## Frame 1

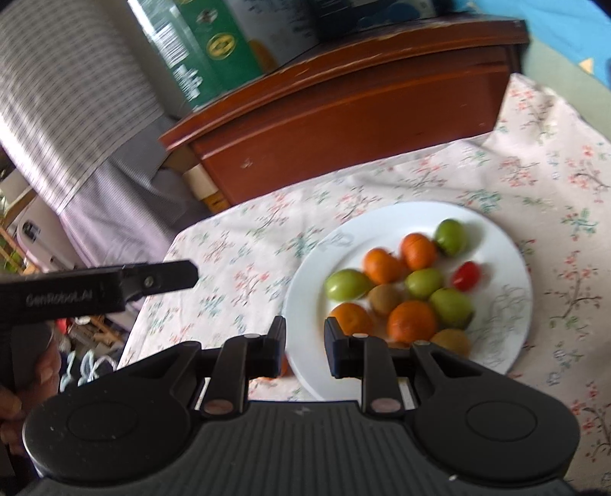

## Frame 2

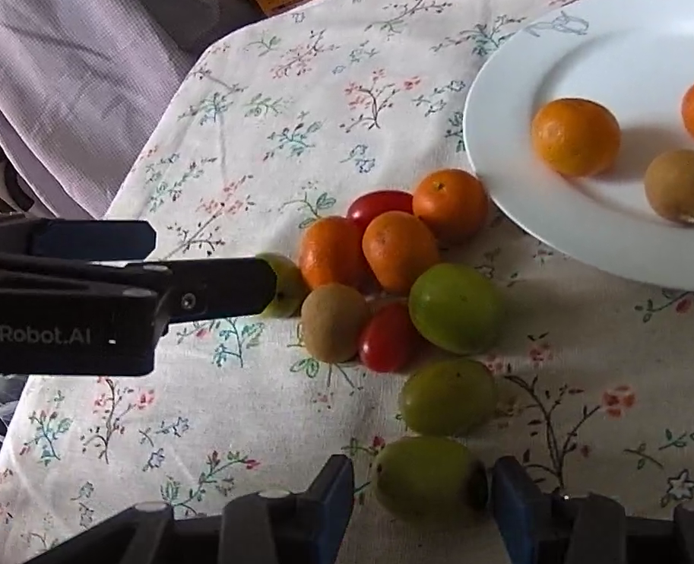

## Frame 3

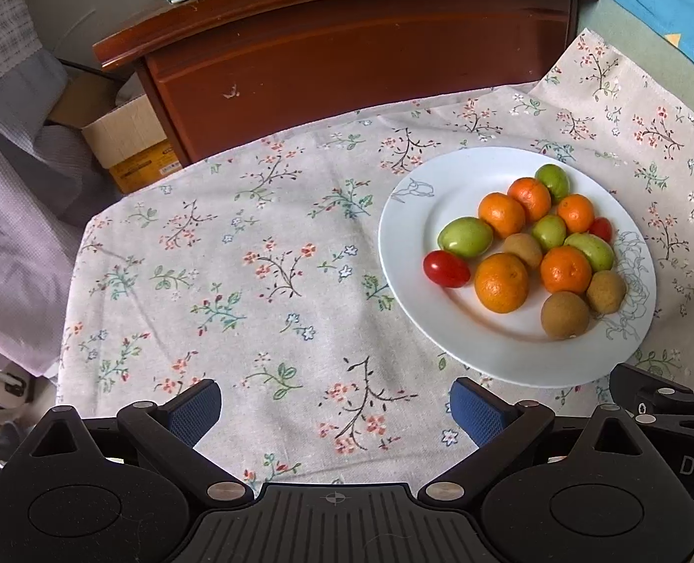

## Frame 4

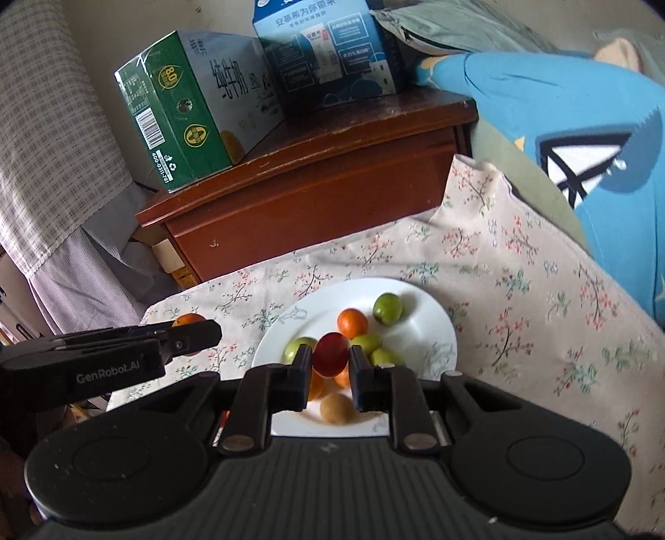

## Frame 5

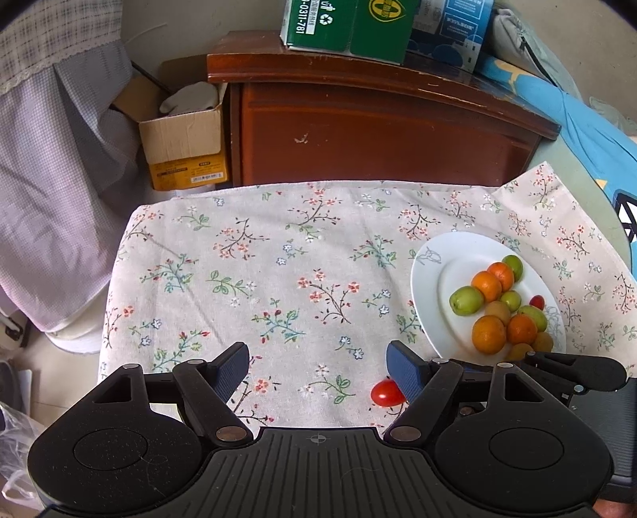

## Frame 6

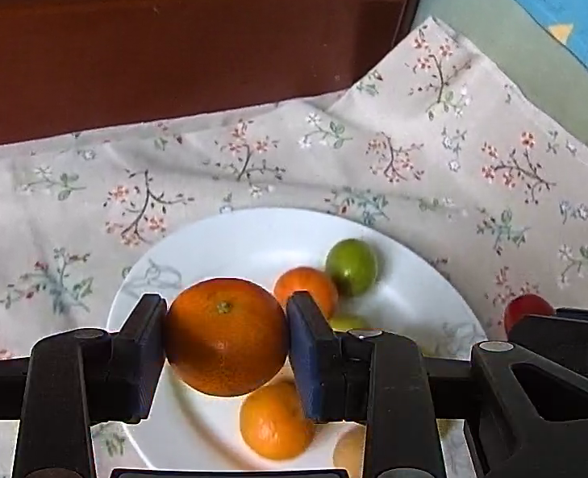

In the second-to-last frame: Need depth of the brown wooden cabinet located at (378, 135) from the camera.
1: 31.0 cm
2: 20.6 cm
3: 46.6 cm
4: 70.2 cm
1
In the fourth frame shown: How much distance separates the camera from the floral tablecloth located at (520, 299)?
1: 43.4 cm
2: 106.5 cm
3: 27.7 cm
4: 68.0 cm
3
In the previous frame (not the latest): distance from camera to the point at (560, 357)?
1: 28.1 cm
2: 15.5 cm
2
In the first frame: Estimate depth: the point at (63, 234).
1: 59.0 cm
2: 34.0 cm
1
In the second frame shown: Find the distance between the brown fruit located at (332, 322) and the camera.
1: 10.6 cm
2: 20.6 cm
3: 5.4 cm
2
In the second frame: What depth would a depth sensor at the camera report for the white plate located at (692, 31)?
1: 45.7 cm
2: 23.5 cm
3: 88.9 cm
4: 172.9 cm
2
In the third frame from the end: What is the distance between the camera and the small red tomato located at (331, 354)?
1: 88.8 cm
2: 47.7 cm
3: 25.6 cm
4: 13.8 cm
4
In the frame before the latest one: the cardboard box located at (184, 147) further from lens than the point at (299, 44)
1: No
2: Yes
2
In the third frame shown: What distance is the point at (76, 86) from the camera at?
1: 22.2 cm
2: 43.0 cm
2
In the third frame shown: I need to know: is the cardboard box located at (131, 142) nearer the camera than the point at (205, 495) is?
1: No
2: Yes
1
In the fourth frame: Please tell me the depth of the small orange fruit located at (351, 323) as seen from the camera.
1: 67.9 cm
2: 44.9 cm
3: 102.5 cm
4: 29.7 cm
4
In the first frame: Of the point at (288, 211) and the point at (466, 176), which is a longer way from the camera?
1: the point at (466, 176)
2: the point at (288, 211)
2
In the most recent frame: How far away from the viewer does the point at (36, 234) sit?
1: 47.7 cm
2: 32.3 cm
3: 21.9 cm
2
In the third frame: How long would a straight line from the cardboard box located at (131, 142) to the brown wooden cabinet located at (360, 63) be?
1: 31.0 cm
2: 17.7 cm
1
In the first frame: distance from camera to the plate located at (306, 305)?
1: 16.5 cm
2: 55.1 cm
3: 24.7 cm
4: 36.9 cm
3
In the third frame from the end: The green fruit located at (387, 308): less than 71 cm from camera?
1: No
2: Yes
2
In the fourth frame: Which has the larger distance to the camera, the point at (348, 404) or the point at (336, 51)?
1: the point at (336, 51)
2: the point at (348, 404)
1
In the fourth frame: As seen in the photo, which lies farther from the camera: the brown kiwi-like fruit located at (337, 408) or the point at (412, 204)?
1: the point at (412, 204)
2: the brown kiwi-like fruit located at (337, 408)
1
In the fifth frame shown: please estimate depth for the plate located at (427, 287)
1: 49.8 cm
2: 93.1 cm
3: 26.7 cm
3
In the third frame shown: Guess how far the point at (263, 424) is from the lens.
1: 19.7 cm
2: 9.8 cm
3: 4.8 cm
1
